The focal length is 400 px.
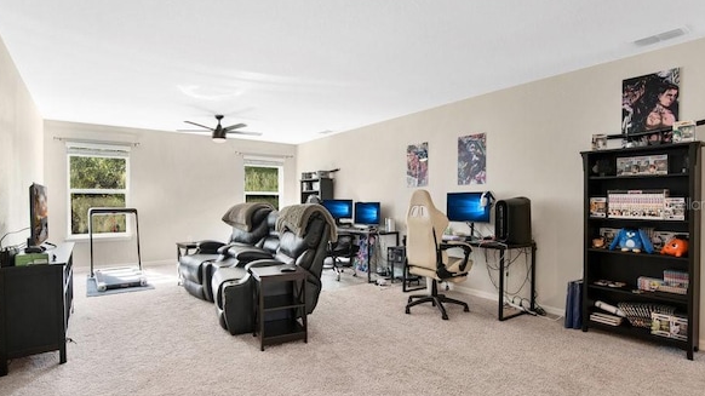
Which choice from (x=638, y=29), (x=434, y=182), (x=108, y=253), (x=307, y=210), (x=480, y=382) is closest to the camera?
(x=480, y=382)

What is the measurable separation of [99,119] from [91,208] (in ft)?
4.48

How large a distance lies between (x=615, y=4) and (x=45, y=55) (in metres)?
4.45

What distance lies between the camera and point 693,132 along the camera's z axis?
298cm

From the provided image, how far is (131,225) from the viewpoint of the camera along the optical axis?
6.74 meters

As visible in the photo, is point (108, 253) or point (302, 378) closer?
point (302, 378)

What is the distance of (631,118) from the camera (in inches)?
139

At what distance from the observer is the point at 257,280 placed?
3.30 metres

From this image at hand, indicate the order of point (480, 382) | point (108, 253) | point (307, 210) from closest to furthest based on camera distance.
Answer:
point (480, 382)
point (307, 210)
point (108, 253)

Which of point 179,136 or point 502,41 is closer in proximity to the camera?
point 502,41

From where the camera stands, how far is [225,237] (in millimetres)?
7597

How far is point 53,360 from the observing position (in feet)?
9.34

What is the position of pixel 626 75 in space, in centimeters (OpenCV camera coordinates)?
(241, -108, 358)

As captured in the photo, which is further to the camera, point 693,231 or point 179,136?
point 179,136

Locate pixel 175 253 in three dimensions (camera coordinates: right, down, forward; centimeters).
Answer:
(-315, 99, 712)

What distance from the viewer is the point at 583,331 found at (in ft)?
11.5

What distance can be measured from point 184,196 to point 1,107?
414cm

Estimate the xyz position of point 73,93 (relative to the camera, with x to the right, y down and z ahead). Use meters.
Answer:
(-3.26, -1.21, 4.70)

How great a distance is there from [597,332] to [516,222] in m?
1.17

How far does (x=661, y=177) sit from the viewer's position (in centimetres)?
328

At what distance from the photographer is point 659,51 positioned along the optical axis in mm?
3385

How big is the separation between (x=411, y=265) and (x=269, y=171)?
4.89m

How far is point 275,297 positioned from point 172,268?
3.88 m
